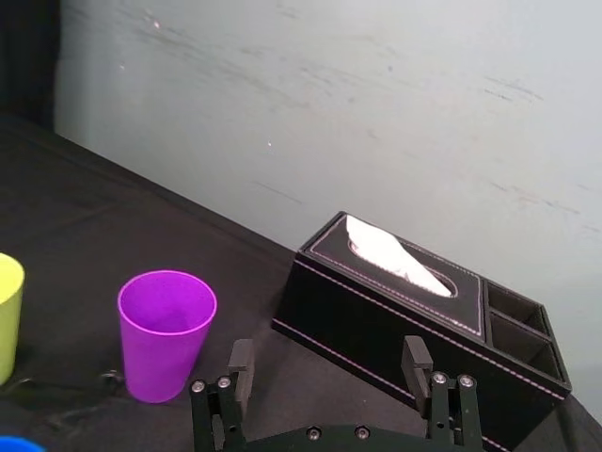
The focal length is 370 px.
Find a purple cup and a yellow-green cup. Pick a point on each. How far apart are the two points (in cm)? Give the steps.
Purple cup: pixel (166, 334), depth: about 22.6 cm
Yellow-green cup: pixel (7, 314), depth: about 21.9 cm
Gap across the image: about 9.5 cm
Depth gap = 22.6 - 21.9 = 0.7 cm
Total distance = sqrt(gap across the image^2 + depth gap^2) = sqrt(9.5^2 + 0.7^2) = 9.5 cm
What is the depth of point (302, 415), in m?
0.299
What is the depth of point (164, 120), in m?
0.833
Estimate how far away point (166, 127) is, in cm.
83.8
